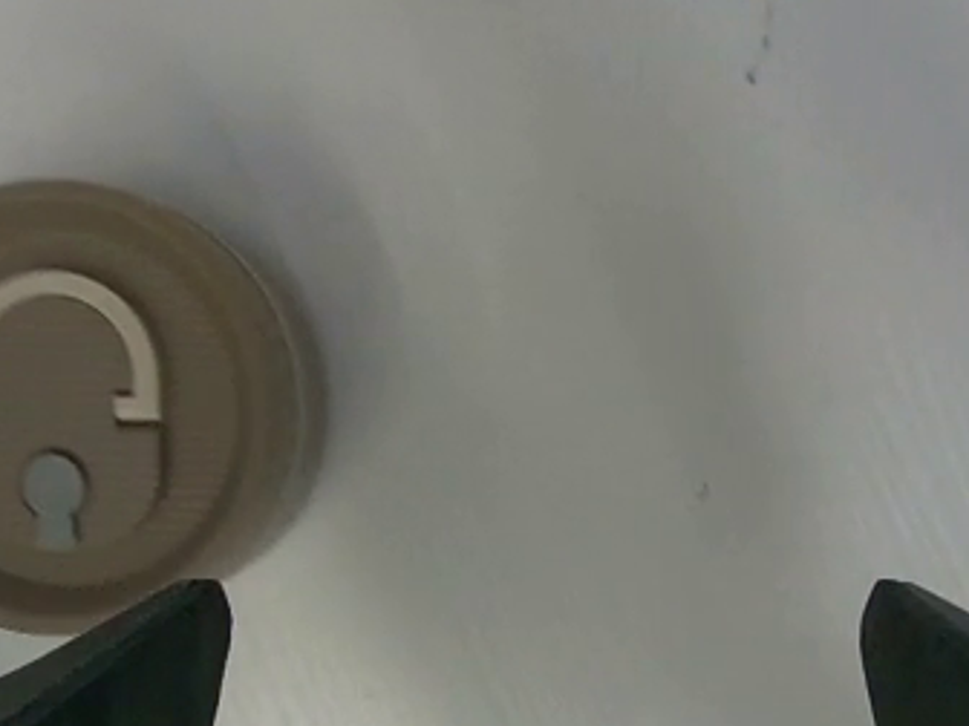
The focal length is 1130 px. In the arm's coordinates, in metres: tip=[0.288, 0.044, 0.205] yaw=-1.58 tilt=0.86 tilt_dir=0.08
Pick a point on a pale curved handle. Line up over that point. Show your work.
Pale curved handle: pixel (142, 407)
Spot straight below the gripper: (609, 522)
Gap right in the image ~ -0.113 m
Gap up in the image ~ 0.033 m
Image right, in the arm's axes = (cos(yaw), sin(yaw)) = (cos(-1.58), sin(-1.58)) = (-0.009, -1.000)
Image up, in the arm's axes = (-sin(yaw), cos(yaw)) = (1.000, -0.009)
Move = gap right * image right + gap up * image up = -0.113 * (-0.009, -1.000) + 0.033 * (1.000, -0.009) = (0.034, 0.113) m
Target = tip + move = (0.288, 0.044) + (0.034, 0.113) = (0.322, 0.157) m
Distance to move = sqrt(0.034**2 + 0.113**2) = 0.118 m
Already lined up (within 0.02 m)? 0.118 >= 0.02, so no
